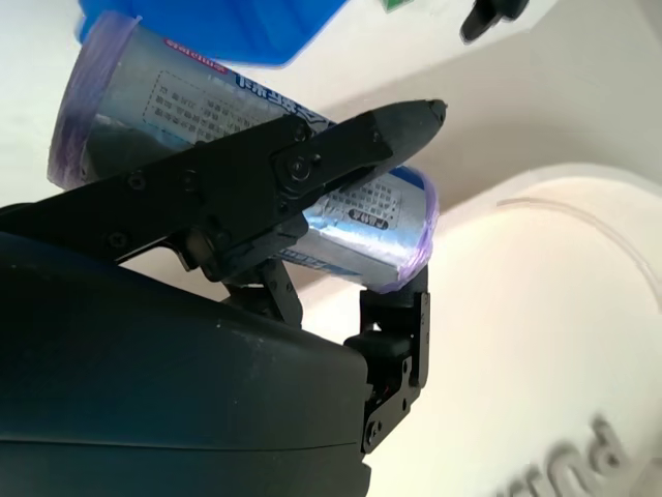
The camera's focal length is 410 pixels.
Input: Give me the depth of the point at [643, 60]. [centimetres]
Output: The camera is 72.3 centimetres from the point at [643, 60].
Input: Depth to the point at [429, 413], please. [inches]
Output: Estimated at 23.4 inches.
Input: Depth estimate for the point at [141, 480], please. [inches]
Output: Around 2.1 inches.
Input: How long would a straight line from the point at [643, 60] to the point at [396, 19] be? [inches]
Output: Just about 22.3 inches.
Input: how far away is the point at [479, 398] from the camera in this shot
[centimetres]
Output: Maybe 60.9 centimetres.
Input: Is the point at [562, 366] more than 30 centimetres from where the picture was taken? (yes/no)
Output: yes
